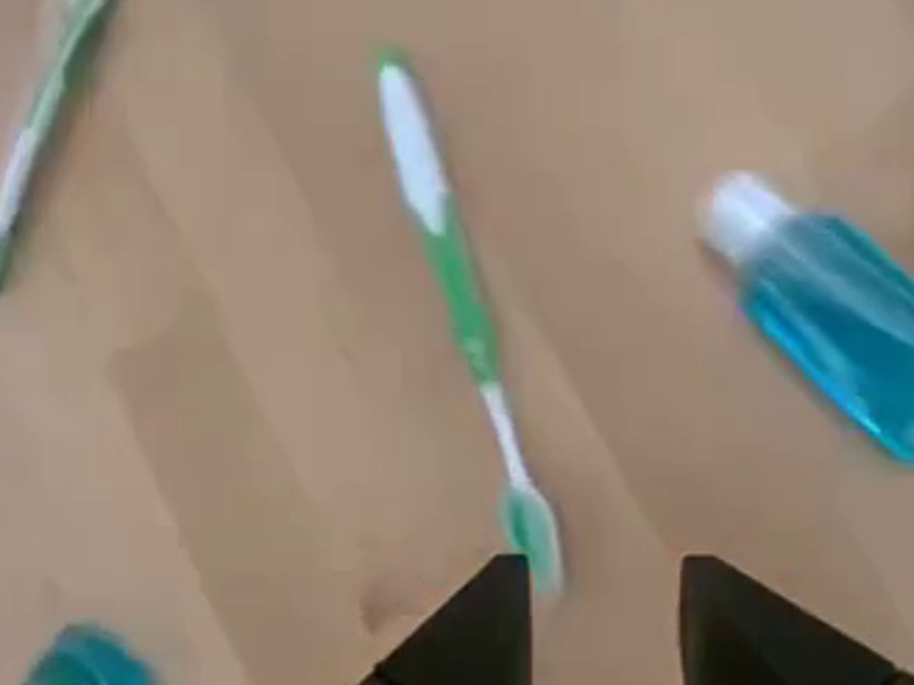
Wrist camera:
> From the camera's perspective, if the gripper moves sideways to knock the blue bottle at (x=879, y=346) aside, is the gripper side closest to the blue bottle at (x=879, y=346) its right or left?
right
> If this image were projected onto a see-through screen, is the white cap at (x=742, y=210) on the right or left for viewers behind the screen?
left
